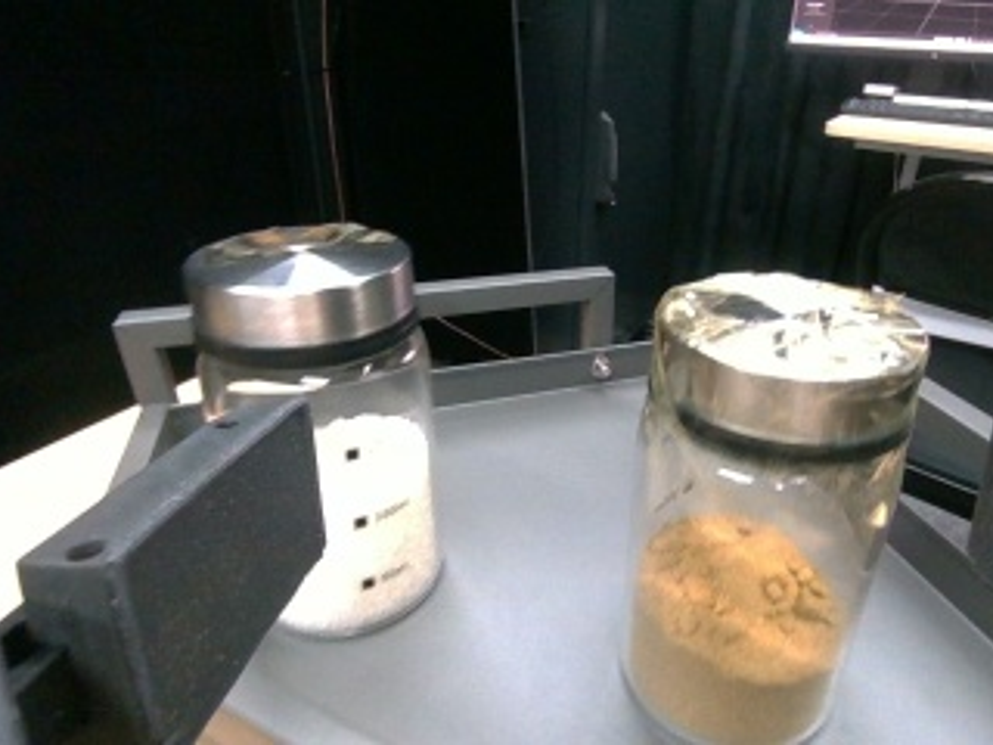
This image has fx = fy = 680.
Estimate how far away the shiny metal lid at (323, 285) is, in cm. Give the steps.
Real span ~ 4.7 cm
Opposite edges: (192, 297), (411, 277)
Span in pixels = sqrt((411 - 192)**2 + (297 - 277)**2) = 220 px
Depth = focal length * real span / span in pixels = 680 * 4.7 / 220 = 14.5 cm
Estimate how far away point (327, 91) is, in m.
1.255
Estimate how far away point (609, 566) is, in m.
0.211
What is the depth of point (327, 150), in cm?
128.5
